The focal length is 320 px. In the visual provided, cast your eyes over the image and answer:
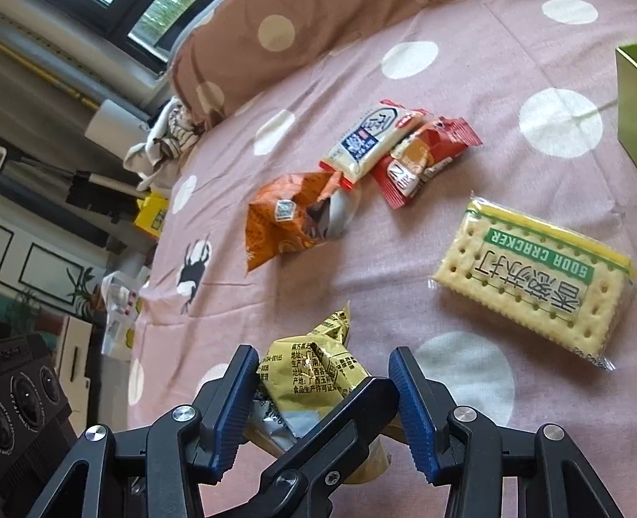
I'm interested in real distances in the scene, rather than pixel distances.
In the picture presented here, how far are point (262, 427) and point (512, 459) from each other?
0.275 feet

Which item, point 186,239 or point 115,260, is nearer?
point 186,239

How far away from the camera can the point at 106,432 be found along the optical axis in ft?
0.204

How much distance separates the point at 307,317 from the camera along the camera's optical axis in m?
0.230

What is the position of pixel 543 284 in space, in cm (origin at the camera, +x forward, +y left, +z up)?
(12.2, -10.6, -1.1)

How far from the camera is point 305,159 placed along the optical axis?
31.6cm

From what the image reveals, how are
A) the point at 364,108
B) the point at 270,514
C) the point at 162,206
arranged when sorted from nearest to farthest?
the point at 270,514 → the point at 364,108 → the point at 162,206

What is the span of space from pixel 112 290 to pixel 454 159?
0.852 metres

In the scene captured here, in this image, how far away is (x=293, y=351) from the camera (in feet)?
0.358

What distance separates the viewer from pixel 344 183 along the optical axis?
0.796ft

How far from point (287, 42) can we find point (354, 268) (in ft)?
1.477

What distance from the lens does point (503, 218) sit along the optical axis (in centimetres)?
14.7

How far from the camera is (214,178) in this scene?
0.433 metres

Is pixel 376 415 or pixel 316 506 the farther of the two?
pixel 376 415

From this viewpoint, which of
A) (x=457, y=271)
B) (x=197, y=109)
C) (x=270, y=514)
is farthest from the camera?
(x=197, y=109)

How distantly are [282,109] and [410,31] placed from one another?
0.200 m

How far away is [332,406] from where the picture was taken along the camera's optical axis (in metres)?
0.099

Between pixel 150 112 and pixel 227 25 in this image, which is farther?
pixel 150 112

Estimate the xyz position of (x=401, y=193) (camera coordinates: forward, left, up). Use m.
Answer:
(0.201, -0.055, 0.043)

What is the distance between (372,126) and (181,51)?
19.26 inches

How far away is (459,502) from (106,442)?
0.282 ft

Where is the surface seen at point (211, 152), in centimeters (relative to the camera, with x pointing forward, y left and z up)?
(48.0, 17.6, 17.6)

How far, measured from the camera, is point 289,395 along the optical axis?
10.2cm
